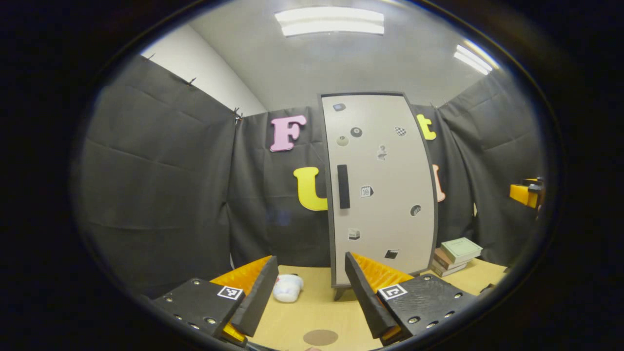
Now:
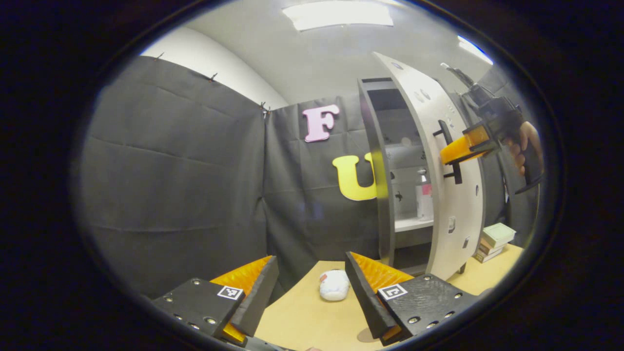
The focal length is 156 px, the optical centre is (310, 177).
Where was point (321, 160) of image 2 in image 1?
[283, 170]
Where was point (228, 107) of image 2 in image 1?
[202, 113]
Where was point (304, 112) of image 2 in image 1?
[272, 121]
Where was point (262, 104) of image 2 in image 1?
[235, 110]
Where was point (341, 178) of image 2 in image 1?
[301, 188]
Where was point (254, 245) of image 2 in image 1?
[218, 247]
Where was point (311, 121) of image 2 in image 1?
[278, 131]
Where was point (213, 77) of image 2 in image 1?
[192, 81]
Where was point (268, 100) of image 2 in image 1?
[243, 105]
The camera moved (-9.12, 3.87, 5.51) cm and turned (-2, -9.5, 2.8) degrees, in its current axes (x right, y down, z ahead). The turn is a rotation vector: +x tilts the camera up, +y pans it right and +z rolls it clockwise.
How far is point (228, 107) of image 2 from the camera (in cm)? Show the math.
Match in image 1: (202, 113)
Lens distortion: too large to triangulate
Depth ≈ 96.4 cm
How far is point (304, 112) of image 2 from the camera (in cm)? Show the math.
Match in image 1: (272, 121)
Lens distortion: too large to triangulate
Depth ≈ 121.9 cm
